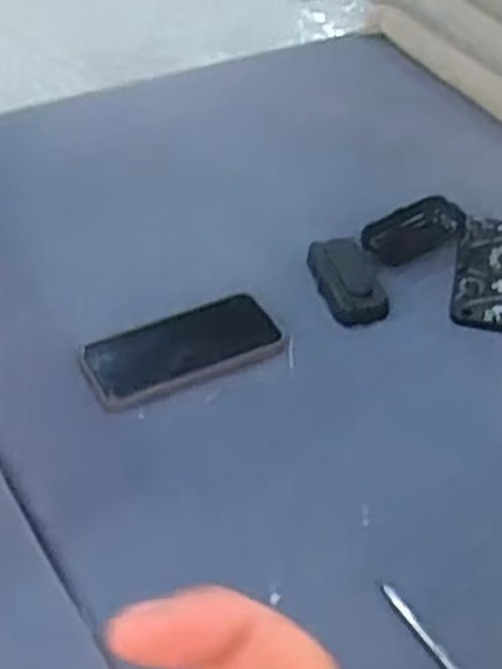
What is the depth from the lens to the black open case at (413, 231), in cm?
93.0
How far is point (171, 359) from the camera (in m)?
0.792
